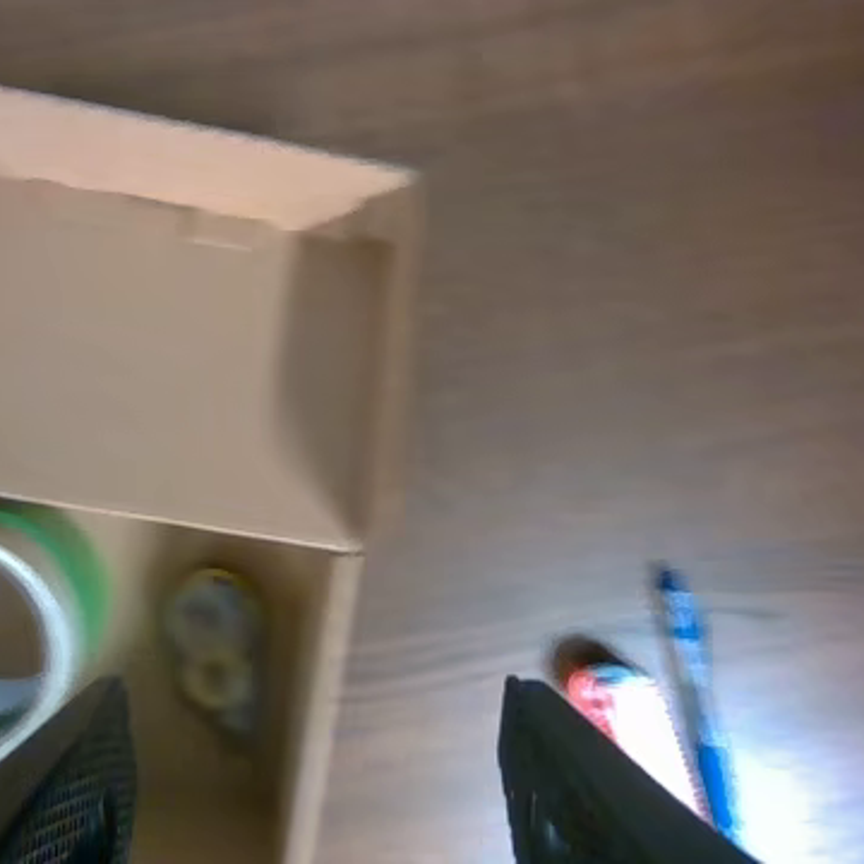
For alignment with the blue pen at pixel (678, 608), what lateral step should the arm take in centimetres? Tell me briefly.
Something like 17.3 cm to the right.
How much more forward travel do the fingers need to be level with the blue pen at pixel (678, 608) in centimetres? Tell me briefly.
Still 23.9 cm.
